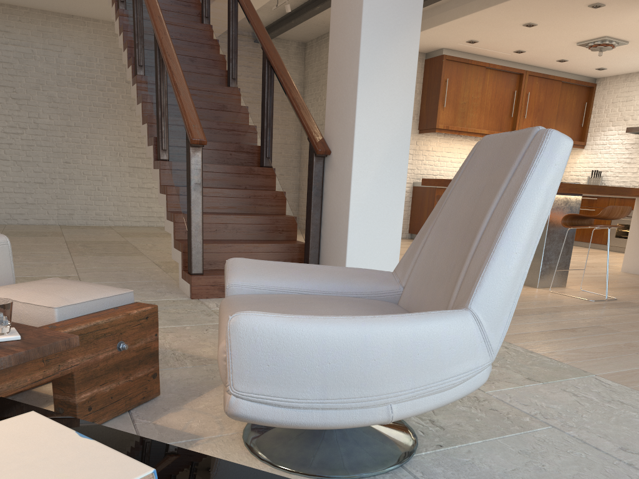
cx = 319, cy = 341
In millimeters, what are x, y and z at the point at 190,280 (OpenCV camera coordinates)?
(-883, -415, 3726)

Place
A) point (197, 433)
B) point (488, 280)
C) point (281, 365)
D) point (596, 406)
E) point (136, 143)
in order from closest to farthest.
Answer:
point (281, 365)
point (488, 280)
point (197, 433)
point (596, 406)
point (136, 143)

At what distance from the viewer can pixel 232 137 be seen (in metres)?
5.03

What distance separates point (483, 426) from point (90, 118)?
801 centimetres

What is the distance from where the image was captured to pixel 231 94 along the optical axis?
5.40 meters

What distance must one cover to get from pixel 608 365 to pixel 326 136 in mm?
2420

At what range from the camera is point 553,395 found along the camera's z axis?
2.31 meters

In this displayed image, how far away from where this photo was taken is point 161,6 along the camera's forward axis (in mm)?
6013

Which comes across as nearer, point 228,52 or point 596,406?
point 596,406

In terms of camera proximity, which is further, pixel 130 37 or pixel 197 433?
pixel 130 37

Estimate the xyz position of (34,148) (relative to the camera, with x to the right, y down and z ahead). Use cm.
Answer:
(-406, -275, 775)

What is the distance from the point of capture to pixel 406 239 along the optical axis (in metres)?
8.99

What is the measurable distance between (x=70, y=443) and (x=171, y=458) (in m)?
0.16

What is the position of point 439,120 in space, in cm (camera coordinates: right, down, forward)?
(181, -334, 825)

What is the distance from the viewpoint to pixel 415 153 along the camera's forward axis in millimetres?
8747

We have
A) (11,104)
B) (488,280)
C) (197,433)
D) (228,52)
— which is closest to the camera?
(488,280)

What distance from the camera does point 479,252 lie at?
4.93 ft

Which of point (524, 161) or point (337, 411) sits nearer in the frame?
point (337, 411)

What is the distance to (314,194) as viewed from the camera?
3.99m

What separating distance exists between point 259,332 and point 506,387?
154 cm

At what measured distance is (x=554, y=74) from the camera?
9.01 meters

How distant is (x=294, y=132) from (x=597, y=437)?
10.7 feet

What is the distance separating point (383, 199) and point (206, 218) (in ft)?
4.42
